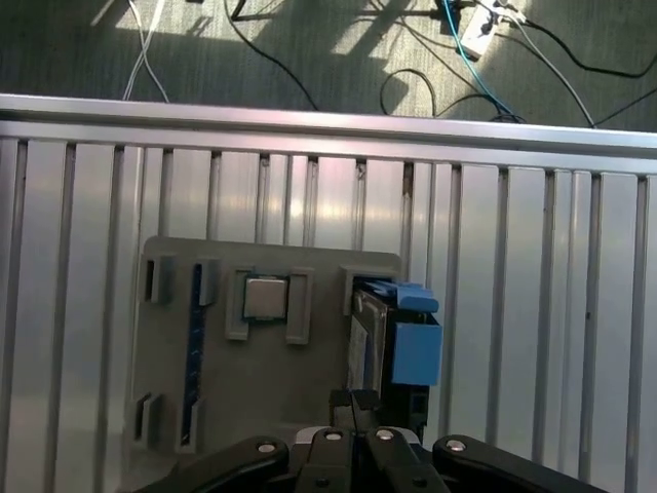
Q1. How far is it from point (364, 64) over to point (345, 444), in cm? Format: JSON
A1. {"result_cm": 122.8}

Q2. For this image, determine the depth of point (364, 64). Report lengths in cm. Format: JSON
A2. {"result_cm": 117.8}

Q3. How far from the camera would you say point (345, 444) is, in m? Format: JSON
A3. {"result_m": 0.109}

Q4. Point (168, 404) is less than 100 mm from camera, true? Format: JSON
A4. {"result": false}

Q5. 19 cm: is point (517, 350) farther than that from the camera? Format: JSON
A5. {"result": true}

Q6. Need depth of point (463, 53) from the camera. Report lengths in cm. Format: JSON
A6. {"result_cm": 118.6}

